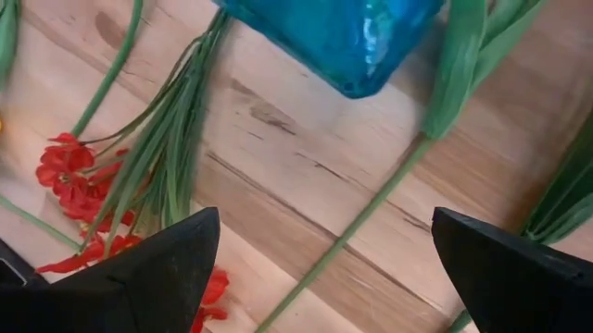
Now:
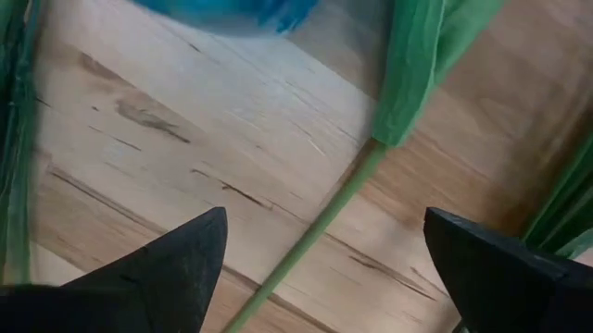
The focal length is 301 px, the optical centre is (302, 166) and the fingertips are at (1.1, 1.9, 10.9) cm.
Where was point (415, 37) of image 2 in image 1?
[457, 66]
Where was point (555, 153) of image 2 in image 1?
[569, 143]
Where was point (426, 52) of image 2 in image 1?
[465, 75]
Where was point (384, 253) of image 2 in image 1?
[429, 217]
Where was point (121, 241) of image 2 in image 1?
[246, 201]
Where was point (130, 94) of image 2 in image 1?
[260, 104]
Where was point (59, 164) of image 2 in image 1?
[213, 148]
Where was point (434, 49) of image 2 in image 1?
[470, 73]
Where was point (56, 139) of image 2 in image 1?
[212, 132]
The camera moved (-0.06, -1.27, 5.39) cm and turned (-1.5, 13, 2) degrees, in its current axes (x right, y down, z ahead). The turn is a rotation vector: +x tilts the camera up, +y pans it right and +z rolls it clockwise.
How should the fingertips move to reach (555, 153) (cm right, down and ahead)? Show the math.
Same point in image 1: (569, 143)
Lens distortion: small
Without the rotation = (569, 143) rotated by (1.5, -13, -2) degrees = (466, 132)
Shift in x = 466 - 555 = -89 px
Pixels from centre = 466 - 302 = 164 px
Depth = (focal length * move right - pixels from centre * move ahead) / shift = (301 * (-0.06) - 164 * 5.39) / (-89) = (-18.06 - 883.96) / (-89) = -902.02 / (-89) = 10.1 cm
Right of the camera = (x - centre x) * depth / focal length = (555 - 302) * 10.1 / 301 = 8.5 cm
Down from the camera = (y - centre y) * depth / focal length = (153 - 166) * 10.1 / 301 = -0.4 cm
From the fingertips = (right, down, depth) - fingertips = (8.5, -0.4, 10.1) - (1.1, 1.9, 10.9) = (7.4, -2.3, -0.8) cm
Between the fingers? no
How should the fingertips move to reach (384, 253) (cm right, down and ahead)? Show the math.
Same point in image 1: (429, 217)
Lens distortion: small
Without the rotation = (429, 217) rotated by (1.5, -13, -2) degrees = (356, 203)
Shift in y = 203 - 253 = -50 px
Pixels from centre = 203 - 166 = 37 px
Depth = (focal length * move down - pixels from centre * move ahead) / shift = (301 * (-1.27) - 37 * 5.39) / (-50) = (-382.27 - 199.43) / (-50) = -581.7 / (-50) = 11.6 cm
Right of the camera = (x - centre x) * depth / focal length = (384 - 302) * 11.6 / 301 = 3.2 cm
Down from the camera = (y - centre y) * depth / focal length = (253 - 166) * 11.6 / 301 = 3.4 cm
From the fingertips = (right, down, depth) - fingertips = (3.2, 3.4, 11.6) - (1.1, 1.9, 10.9) = (2.1, 1.5, 0.7) cm
Between the fingers? maybe
